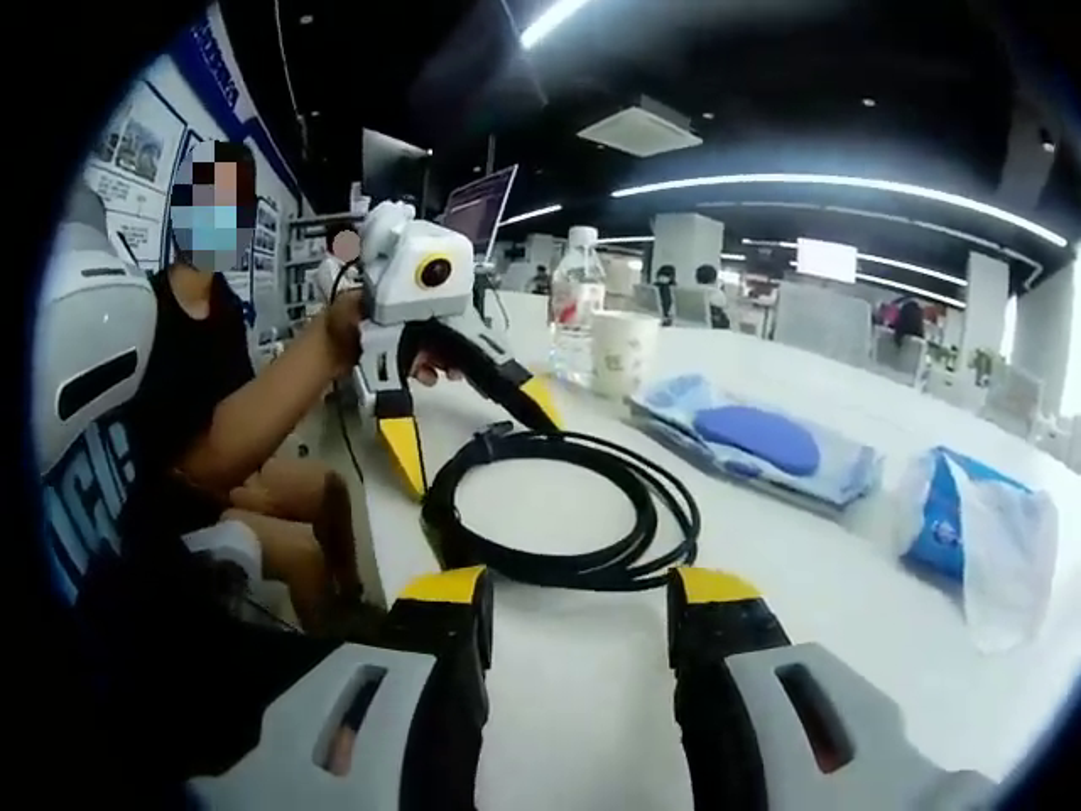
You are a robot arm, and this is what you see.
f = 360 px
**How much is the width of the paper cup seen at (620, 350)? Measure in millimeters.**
59mm

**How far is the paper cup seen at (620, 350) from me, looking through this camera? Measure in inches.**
13.4in

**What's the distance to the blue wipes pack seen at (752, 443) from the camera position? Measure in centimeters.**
24.5cm

